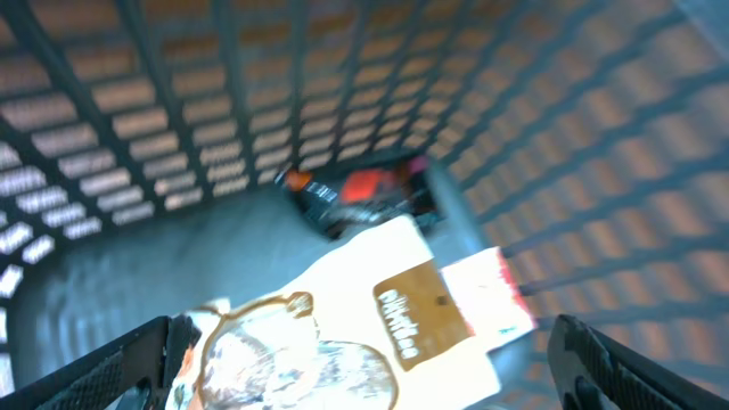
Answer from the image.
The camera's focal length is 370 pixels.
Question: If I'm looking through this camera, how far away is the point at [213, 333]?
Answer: Approximately 25.5cm

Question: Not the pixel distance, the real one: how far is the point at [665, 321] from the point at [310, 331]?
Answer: Approximately 22.5cm

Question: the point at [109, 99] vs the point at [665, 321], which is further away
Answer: The point at [665, 321]

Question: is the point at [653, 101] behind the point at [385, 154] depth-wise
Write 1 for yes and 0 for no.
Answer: 0

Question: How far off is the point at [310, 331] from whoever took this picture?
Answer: Approximately 26.5cm

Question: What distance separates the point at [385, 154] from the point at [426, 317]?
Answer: Approximately 15.1cm

